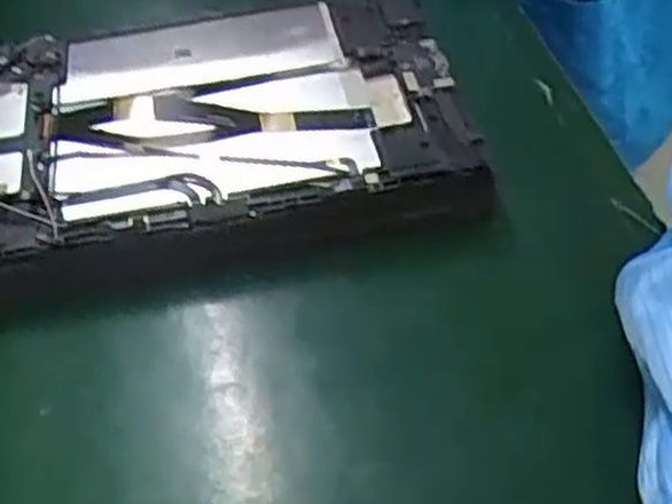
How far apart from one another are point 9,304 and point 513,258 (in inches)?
8.15

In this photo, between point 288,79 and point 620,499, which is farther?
point 288,79

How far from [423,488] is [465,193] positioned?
12.5 cm

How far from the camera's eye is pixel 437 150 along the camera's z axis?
36.2cm

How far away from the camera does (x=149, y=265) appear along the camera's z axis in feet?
1.132

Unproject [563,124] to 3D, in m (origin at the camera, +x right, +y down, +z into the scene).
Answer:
(0.106, -0.059, 0.406)

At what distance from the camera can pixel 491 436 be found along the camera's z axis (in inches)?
12.25

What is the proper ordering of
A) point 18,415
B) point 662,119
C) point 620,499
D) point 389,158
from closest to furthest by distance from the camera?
point 620,499 → point 18,415 → point 389,158 → point 662,119

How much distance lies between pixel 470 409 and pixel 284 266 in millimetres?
96

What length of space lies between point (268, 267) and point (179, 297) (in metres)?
0.038

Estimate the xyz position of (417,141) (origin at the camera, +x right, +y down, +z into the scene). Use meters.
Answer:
(0.034, -0.046, 0.366)

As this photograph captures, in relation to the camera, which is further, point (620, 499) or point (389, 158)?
point (389, 158)

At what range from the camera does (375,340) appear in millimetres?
339

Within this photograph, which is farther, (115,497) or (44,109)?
(44,109)

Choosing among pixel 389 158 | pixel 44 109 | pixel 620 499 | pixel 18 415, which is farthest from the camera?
pixel 44 109

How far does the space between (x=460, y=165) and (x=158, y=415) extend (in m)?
0.155

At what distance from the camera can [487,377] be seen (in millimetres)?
332

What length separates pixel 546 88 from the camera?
42.5cm

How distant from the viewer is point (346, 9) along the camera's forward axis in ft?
1.412

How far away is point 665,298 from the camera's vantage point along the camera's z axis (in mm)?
261

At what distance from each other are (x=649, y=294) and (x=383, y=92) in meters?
0.169

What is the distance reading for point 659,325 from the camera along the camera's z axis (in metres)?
0.258

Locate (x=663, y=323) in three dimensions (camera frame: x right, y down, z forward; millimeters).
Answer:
(97, 21, 257)
